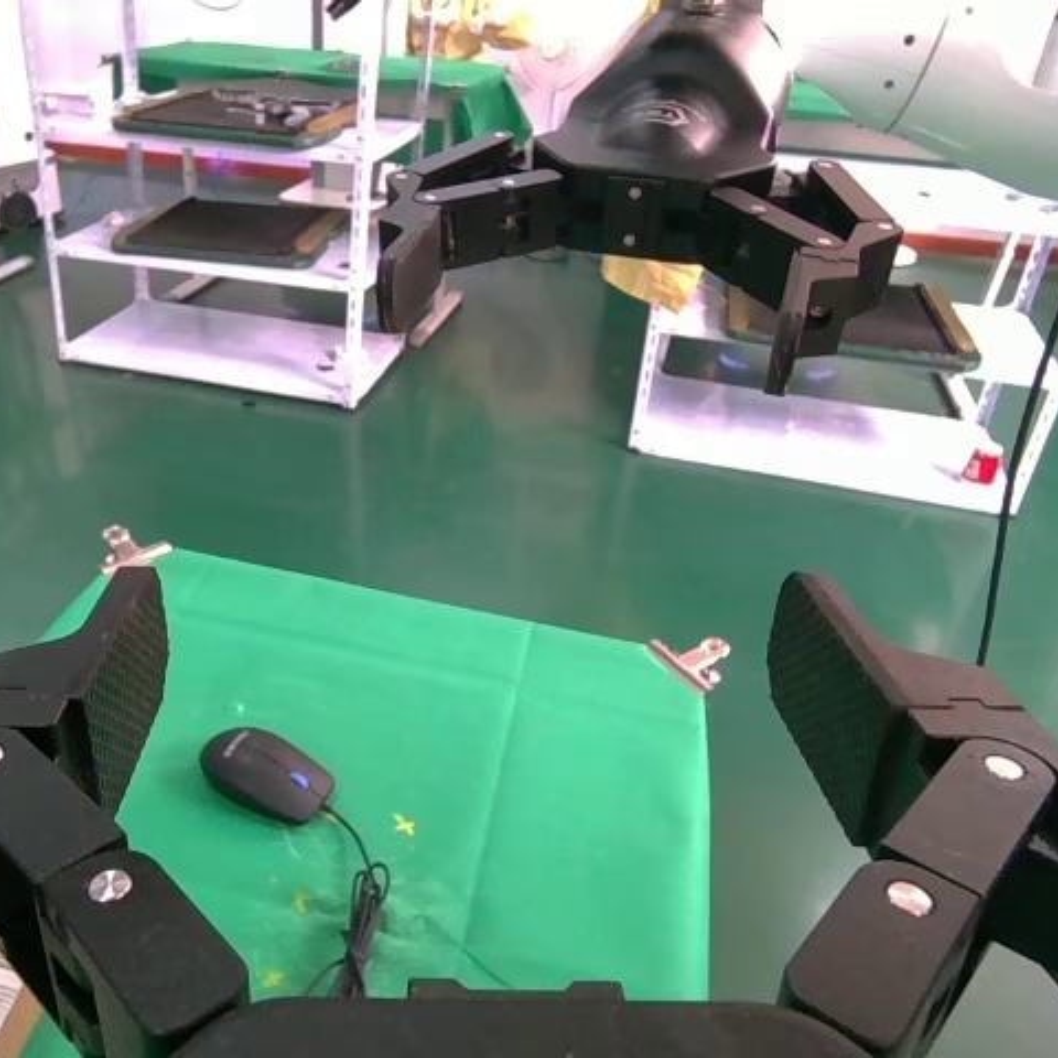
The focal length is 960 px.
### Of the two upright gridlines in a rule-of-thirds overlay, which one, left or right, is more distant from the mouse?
Right

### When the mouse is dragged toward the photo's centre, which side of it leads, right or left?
Right

